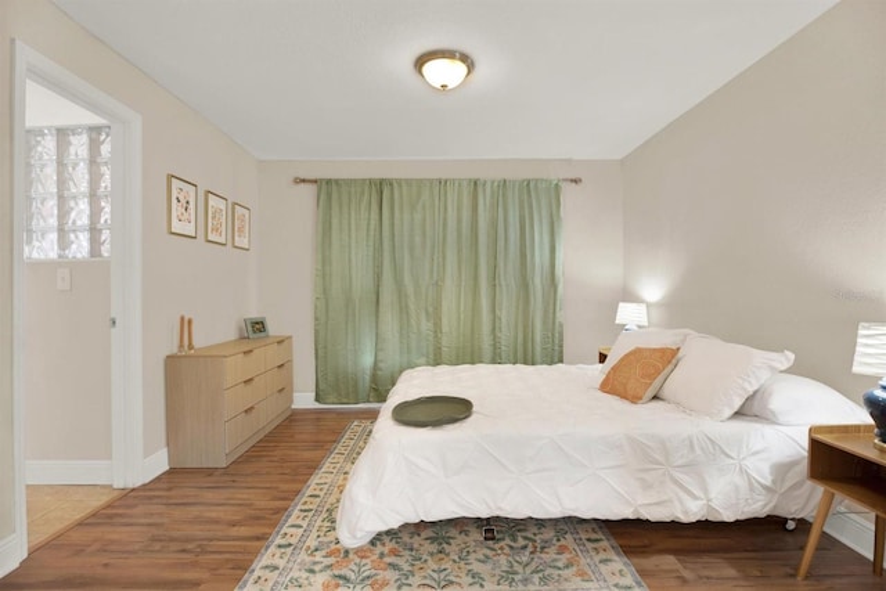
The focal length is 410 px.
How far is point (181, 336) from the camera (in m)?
2.83
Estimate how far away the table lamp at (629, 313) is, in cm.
341.6
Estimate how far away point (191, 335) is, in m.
2.86
